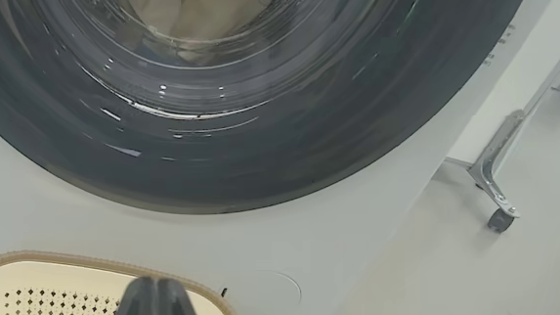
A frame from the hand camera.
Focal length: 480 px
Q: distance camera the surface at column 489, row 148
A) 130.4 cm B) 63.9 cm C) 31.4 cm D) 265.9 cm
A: A
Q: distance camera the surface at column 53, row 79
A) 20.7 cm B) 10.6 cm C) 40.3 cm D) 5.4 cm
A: C
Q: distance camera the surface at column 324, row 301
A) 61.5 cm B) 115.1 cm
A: A
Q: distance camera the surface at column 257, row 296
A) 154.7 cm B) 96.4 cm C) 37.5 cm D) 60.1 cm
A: D
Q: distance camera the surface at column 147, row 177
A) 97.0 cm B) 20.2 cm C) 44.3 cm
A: C
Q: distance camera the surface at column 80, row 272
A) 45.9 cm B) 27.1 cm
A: A
